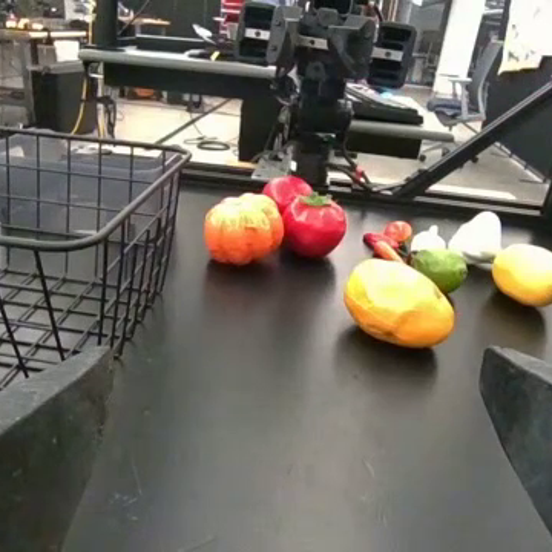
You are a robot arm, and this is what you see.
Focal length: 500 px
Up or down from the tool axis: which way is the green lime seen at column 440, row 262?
Shift down.
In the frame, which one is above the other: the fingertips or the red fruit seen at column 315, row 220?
The red fruit seen at column 315, row 220 appears above the fingertips in the frame.
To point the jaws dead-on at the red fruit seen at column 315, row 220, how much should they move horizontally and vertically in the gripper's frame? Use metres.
Move the gripper 0.050 m to the right and 0.063 m down.
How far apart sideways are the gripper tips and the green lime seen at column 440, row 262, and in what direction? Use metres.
0.167 m to the right, approximately.
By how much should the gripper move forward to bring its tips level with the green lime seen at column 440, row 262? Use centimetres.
36.0 cm forward.
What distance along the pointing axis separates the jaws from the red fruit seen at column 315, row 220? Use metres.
Estimated 0.414 m.
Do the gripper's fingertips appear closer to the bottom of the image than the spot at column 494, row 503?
No.
